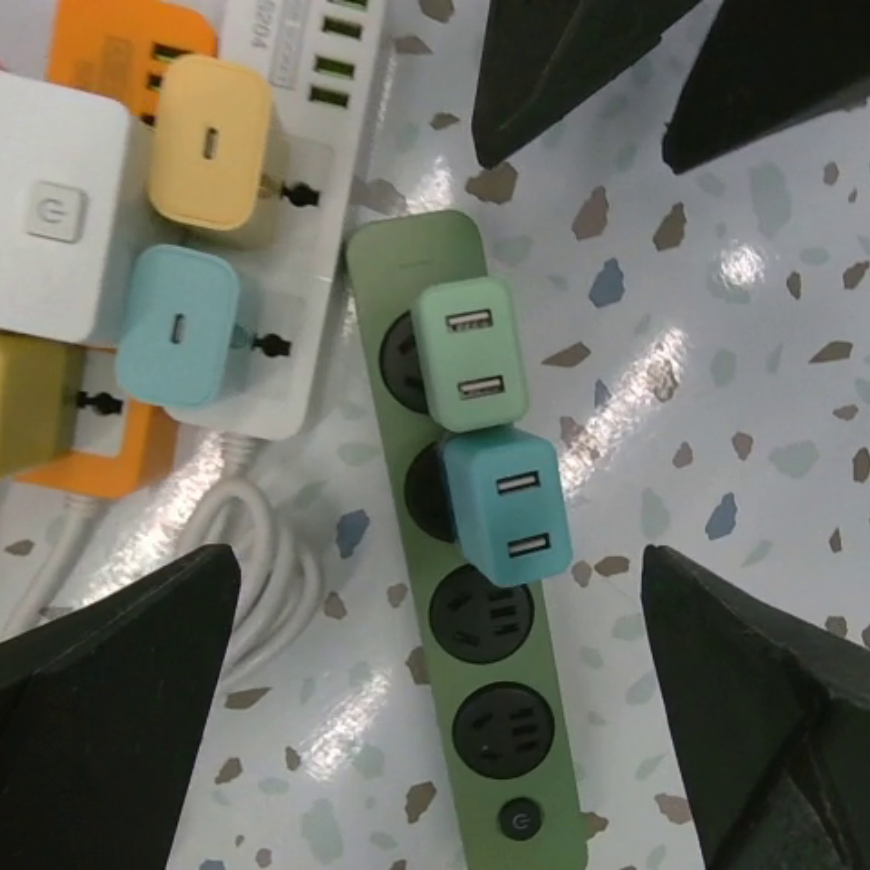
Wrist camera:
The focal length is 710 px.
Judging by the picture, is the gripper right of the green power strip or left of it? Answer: left
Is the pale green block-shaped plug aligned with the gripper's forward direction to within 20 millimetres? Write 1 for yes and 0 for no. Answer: 1
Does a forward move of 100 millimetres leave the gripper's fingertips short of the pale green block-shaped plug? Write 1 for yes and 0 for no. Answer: 0
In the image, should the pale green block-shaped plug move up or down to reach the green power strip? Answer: down
